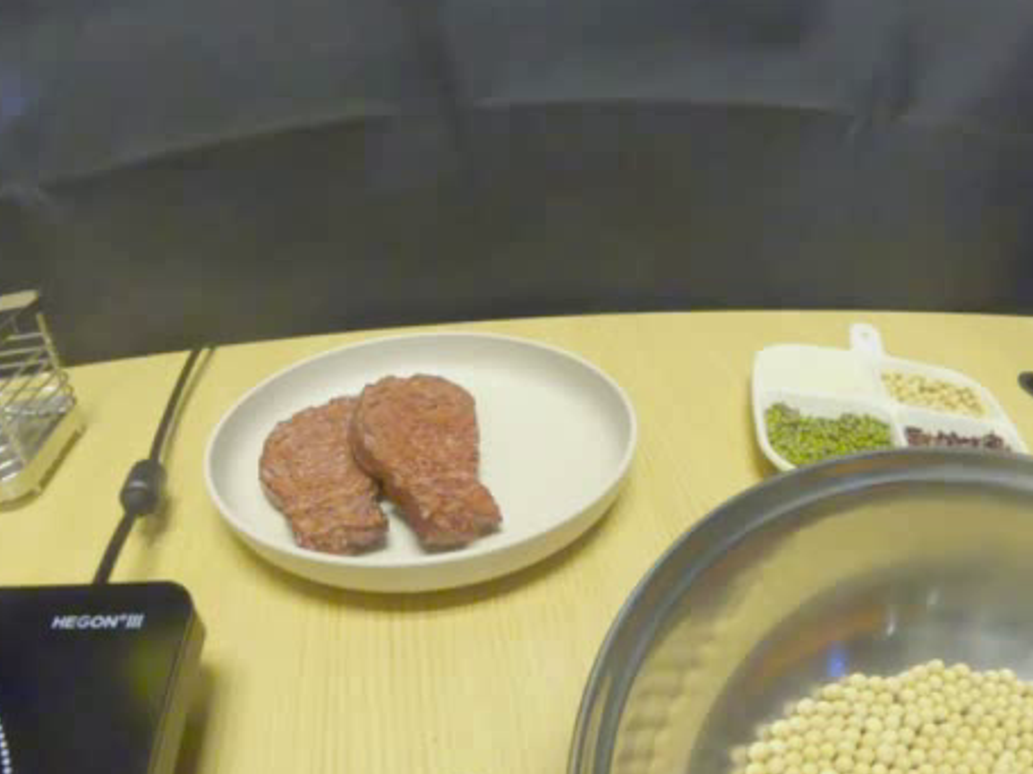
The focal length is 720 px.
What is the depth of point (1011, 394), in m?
0.44
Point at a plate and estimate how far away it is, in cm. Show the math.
Position in the image: (556, 444)
Opposite edges: (205, 462), (630, 462)
Apparent size = 630 − 205 = 425 px
Physical size ≈ 22.3 cm
Distance from the camera = focal length × physical size / apparent size = 720 × 22.3 / 425 = 37.8 cm
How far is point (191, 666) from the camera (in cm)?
22.6
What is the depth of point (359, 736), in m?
0.25
